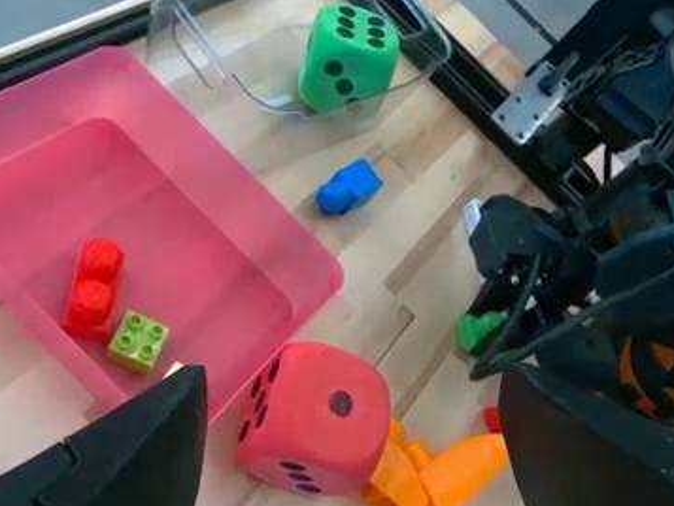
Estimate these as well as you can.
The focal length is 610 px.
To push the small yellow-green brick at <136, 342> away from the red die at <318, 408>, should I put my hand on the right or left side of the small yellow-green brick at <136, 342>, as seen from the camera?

right

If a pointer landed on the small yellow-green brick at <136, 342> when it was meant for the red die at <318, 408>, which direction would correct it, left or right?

right

